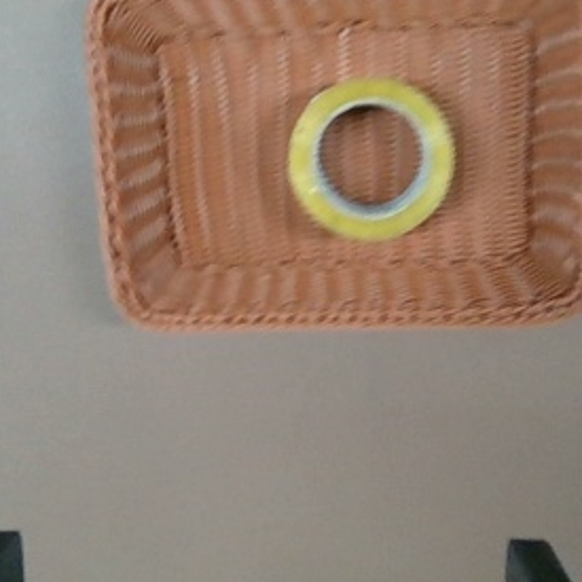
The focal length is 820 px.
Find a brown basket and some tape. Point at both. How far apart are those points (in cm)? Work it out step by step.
Brown basket: pixel (210, 58), depth ≈ 60.3 cm
Tape: pixel (356, 221), depth ≈ 58.4 cm
Gap across the image ≈ 16.1 cm
Depth gap = 60.3 - 58.4 = 1.9 cm
Total distance = sqrt(gap across the image^2 + depth gap^2) = sqrt(16.1^2 + 1.9^2) = 16.2 cm
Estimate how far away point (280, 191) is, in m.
0.623
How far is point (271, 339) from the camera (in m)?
0.651
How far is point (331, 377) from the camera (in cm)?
65.6
